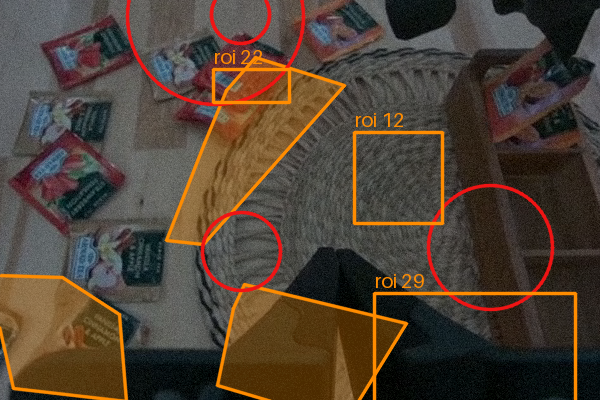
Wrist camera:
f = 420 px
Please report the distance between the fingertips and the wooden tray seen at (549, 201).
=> 290 mm.
